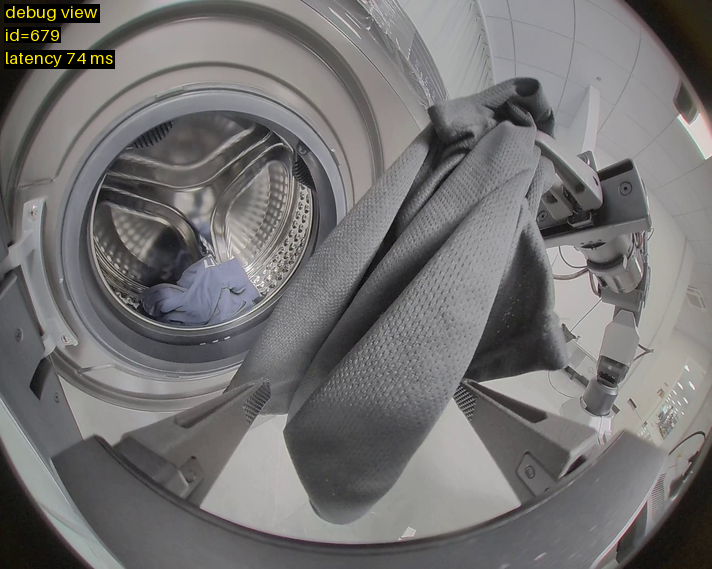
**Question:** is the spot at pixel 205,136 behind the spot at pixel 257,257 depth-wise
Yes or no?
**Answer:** No

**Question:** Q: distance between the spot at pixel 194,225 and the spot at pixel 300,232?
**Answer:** 10.1 inches

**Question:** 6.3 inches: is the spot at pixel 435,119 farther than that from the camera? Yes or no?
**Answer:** No

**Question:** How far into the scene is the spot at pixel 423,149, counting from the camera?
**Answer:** 3.1 inches

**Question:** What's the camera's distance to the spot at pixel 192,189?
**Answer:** 11.2 inches

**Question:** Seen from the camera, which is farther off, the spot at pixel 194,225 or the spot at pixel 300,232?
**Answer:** The spot at pixel 300,232

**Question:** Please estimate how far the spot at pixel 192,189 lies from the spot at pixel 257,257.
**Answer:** 10.4 inches

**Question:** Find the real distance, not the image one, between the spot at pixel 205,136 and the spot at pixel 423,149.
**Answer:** 16.6 inches

